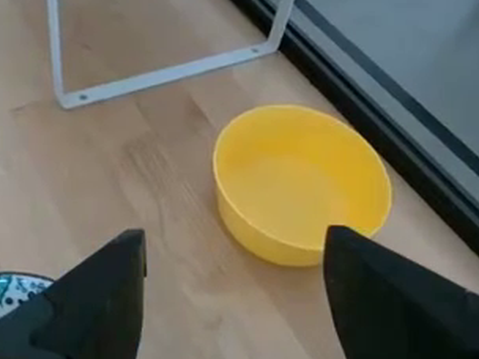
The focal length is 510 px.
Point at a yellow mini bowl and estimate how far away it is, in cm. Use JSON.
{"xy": [300, 172], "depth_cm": 38.9}
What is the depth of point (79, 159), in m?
0.375
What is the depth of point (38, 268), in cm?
31.7
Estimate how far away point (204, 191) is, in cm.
37.1
